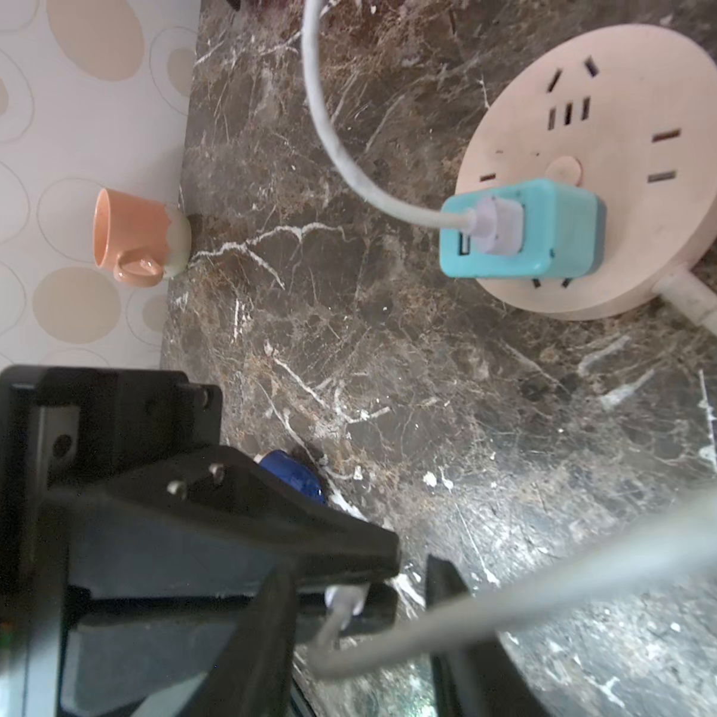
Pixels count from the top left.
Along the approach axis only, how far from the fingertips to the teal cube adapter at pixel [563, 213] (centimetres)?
5.9 centimetres
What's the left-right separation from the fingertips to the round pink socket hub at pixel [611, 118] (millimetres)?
90 millimetres right
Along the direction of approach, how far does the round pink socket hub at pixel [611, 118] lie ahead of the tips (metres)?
0.106 metres
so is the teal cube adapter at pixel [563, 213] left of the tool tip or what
No
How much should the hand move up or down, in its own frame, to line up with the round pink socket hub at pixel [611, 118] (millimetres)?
95 millimetres up
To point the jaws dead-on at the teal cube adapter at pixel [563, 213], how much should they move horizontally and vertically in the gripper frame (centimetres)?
5.7 centimetres right, 7.1 centimetres up
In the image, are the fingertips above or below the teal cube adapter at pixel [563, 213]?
Below
